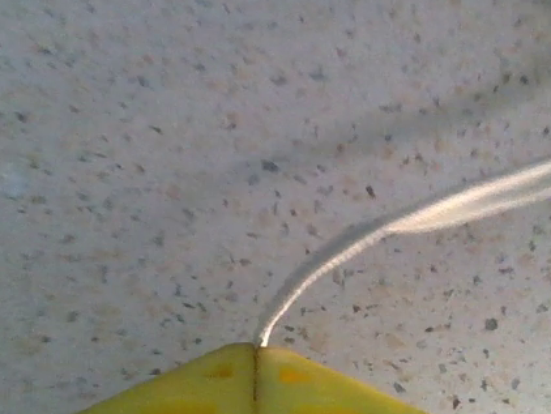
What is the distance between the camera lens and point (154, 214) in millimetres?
140

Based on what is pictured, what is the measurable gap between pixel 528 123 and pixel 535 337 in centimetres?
6.2

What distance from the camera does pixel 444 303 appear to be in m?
0.14

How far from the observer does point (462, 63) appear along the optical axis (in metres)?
0.16

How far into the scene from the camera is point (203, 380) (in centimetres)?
7.7

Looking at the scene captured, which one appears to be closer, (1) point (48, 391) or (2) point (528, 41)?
(1) point (48, 391)

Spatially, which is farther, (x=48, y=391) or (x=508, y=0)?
(x=508, y=0)

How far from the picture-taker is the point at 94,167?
141 mm

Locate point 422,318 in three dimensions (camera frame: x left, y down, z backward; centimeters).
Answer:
(-4.0, 3.0, -14.1)

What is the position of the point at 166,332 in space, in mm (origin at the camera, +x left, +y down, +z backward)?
(29, 33, -135)

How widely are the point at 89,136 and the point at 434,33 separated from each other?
0.11m

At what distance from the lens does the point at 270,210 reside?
0.469 ft

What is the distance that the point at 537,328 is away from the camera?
0.14 m

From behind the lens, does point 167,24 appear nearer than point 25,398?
No

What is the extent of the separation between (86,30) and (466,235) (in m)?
0.13

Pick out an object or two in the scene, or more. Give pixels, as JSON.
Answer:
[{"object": "white lace", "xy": [457, 205]}]

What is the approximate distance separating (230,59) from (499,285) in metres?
0.10

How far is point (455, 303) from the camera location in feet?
0.47
